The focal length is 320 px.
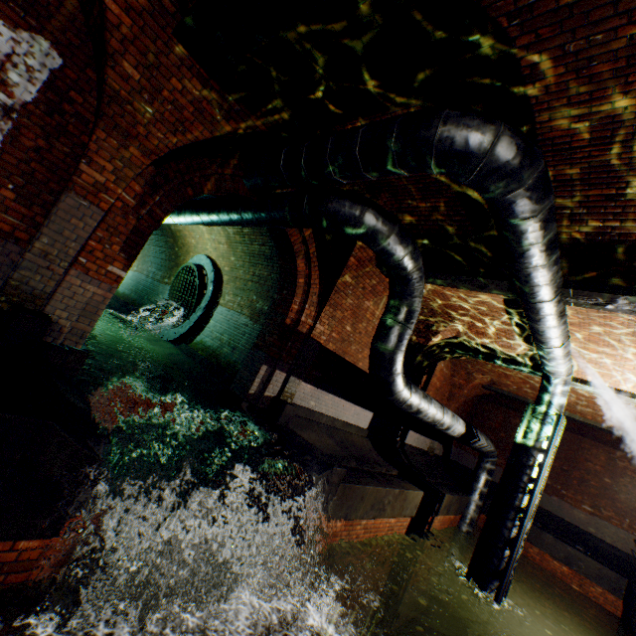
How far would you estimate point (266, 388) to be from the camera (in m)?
7.03

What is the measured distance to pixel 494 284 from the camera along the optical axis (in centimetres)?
550

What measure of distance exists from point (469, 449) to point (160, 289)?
1794 cm

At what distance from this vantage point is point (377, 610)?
8.48 metres

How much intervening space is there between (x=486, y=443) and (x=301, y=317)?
26.6ft

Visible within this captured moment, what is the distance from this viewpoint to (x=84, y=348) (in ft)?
15.7

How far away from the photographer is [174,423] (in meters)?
5.30

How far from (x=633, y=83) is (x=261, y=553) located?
6822 millimetres

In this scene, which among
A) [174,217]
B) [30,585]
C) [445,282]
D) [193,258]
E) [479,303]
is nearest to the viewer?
[30,585]

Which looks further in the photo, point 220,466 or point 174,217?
point 174,217

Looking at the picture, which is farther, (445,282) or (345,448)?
(345,448)

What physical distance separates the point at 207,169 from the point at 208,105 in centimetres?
104

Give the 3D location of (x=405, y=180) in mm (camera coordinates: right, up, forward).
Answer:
(1334, 2088, 4824)

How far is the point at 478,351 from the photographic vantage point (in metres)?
9.86

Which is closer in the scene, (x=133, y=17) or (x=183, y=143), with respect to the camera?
(x=133, y=17)

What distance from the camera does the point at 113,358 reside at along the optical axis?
750 centimetres

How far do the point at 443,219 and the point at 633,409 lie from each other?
958 centimetres

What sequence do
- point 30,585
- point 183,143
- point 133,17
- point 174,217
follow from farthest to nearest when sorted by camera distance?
1. point 174,217
2. point 183,143
3. point 133,17
4. point 30,585

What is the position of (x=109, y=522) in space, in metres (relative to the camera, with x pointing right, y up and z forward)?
(-2.03, -1.99, 3.10)

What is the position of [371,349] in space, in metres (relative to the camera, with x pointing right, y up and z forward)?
(0.96, -0.56, 5.72)

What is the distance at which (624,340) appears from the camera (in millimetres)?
6160

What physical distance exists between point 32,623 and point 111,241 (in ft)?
13.8

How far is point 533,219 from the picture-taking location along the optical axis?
346 centimetres
